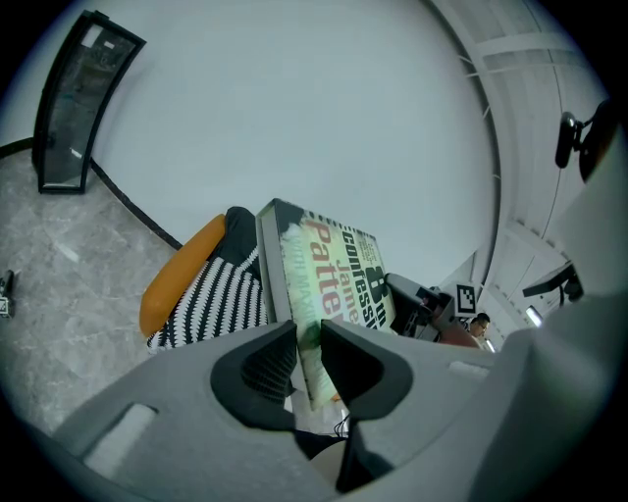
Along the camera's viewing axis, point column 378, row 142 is 709 millimeters out.
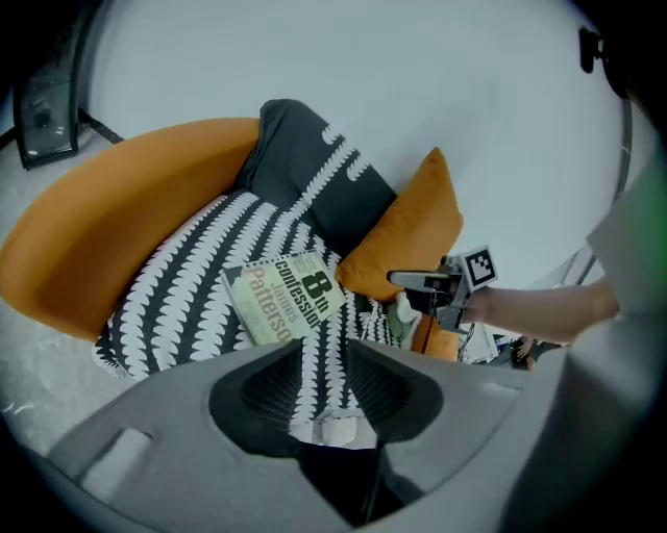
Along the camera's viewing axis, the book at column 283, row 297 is 292 millimeters out.
